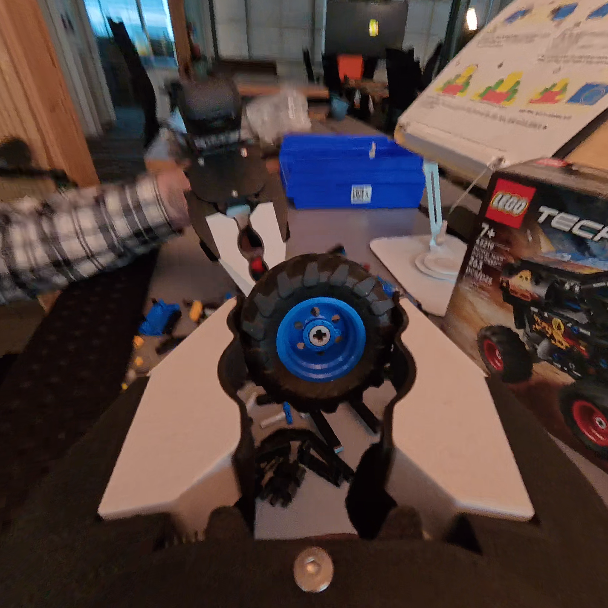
What is the Euclidean distance between the printed toy box near (594,320) and the plaid sleeve near (41,227)? 547 millimetres
What's the distance from my viewpoint to the printed toy box near (594,320)? 233 millimetres
Give the depth of the blue bin near (351,174) relative to the camera. 680 millimetres
Where along the depth axis is the spot at pixel (289,437), counting from the camera? 271 millimetres
Please tell me whether the open booklet near (551,68) or the spot at pixel (512,224) is farther from the camera. the open booklet near (551,68)
Tell me: the plaid sleeve near (41,227) or the spot at pixel (356,303), which is nearer the camera? the spot at pixel (356,303)
